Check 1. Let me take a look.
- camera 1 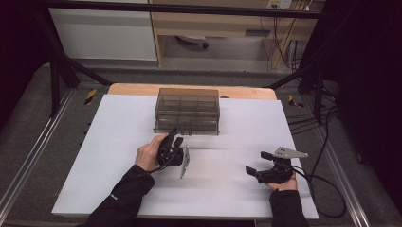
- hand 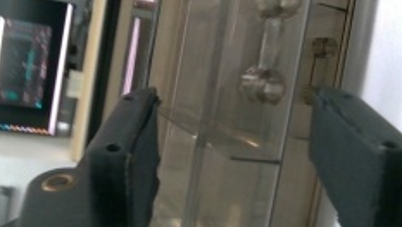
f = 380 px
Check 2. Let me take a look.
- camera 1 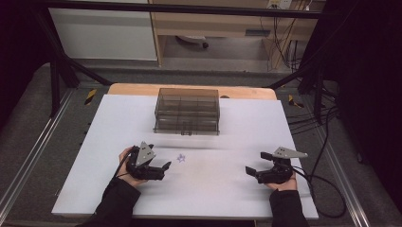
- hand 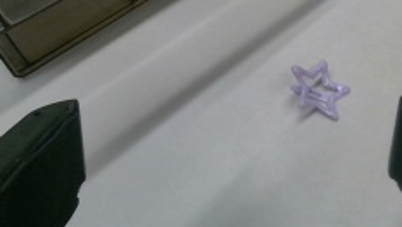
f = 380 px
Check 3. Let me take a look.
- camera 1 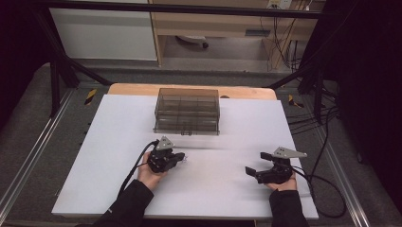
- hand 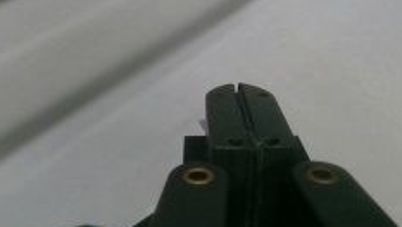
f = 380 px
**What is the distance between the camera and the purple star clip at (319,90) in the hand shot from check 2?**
17.6 cm

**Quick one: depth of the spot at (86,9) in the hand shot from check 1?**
157.7 cm

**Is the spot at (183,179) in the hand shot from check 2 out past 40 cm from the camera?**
no

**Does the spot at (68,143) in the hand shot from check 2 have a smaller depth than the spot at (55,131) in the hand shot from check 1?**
yes

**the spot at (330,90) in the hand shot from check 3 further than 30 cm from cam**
no

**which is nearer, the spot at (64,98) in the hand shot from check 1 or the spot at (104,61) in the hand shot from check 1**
the spot at (104,61) in the hand shot from check 1

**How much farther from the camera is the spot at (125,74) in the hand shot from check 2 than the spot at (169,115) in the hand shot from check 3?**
5.4 cm

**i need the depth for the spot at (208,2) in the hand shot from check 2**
22.7 cm

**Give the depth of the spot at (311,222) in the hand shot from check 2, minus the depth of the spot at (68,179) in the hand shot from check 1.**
7.0 cm

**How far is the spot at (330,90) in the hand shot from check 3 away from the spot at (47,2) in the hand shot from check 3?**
13.3 cm

